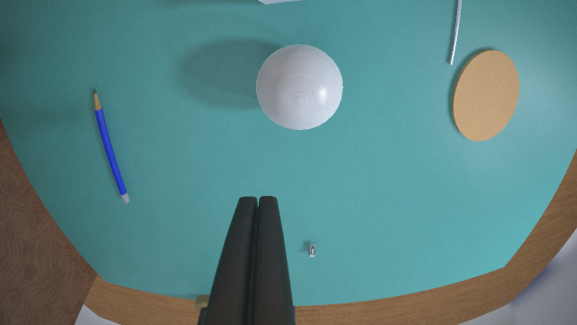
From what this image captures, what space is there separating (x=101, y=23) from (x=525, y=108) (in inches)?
17.11

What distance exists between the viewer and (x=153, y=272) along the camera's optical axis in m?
0.350

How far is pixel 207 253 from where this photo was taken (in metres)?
0.304

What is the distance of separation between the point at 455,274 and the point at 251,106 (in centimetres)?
46.7

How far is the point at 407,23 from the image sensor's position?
150 mm

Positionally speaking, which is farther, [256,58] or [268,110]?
[256,58]

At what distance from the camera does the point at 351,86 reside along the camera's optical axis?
182mm

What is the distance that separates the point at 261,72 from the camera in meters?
0.140

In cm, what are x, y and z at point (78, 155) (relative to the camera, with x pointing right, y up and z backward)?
(-25.5, 0.8, -22.0)

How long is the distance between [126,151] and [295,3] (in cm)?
21.2

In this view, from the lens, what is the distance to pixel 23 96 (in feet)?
0.562

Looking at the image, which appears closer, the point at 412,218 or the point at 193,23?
the point at 193,23

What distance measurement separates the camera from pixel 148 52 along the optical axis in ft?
0.539

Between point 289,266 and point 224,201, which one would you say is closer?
point 224,201

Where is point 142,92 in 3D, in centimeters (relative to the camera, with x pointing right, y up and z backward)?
(-12.8, 6.2, -18.3)

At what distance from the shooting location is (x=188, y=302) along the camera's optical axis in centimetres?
219.4

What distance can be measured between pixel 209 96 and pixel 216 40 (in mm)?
46

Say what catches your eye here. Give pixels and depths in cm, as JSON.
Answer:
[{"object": "ball", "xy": [299, 87], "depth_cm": 12.8}, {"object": "coaster", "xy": [485, 95], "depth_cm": 17.2}, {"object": "pencil", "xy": [109, 148], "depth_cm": 20.7}, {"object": "bolt", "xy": [312, 249], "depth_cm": 28.1}]
